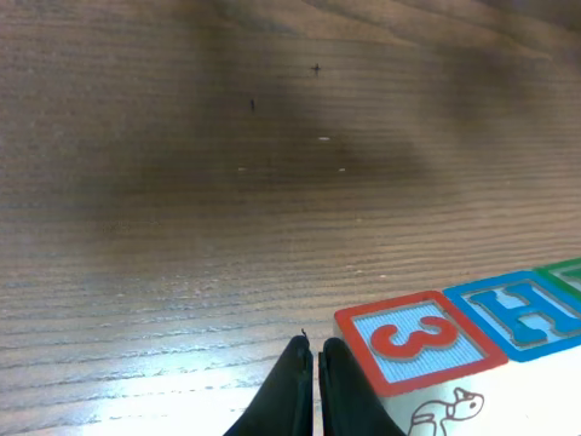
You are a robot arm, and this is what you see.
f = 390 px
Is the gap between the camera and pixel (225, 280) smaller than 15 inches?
Yep.

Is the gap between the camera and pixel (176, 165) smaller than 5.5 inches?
Nope.

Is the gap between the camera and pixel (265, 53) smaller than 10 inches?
Yep.

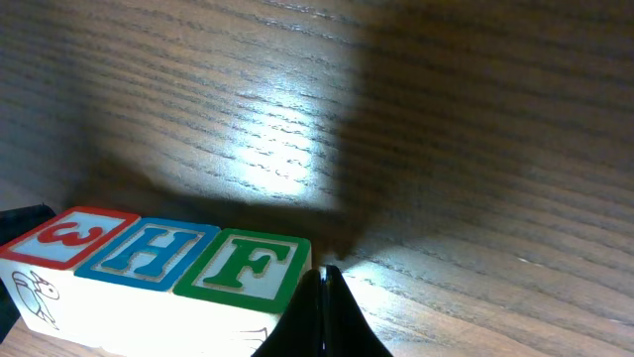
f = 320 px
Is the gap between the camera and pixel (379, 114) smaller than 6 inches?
Yep.

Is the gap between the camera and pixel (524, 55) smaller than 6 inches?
Yep.

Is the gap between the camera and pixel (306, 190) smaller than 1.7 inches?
Nope.

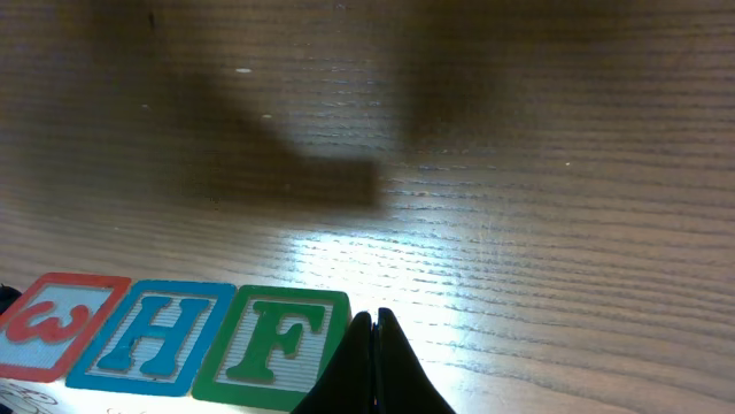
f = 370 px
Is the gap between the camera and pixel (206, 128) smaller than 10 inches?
Yep.

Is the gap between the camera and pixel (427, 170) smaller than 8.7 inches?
Yep.

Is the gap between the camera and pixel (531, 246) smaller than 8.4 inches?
Yep.

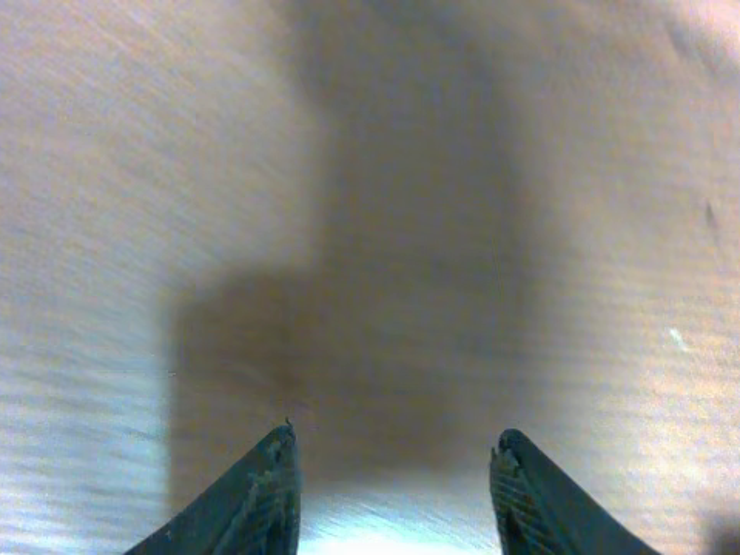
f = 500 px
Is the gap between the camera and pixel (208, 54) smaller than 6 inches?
Yep.

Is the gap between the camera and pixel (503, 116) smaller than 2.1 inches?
Nope.

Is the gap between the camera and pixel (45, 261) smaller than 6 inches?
Yep.

